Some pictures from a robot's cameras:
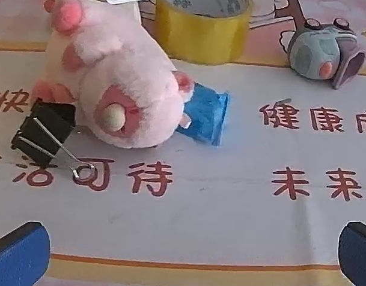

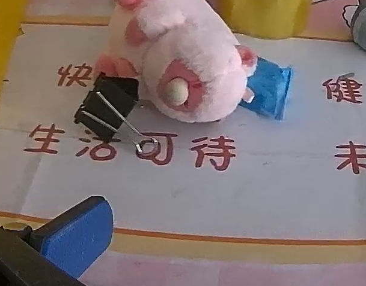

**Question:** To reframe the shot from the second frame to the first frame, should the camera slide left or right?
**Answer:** right

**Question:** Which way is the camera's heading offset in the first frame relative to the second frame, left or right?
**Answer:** right

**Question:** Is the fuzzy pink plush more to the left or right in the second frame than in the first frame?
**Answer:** right

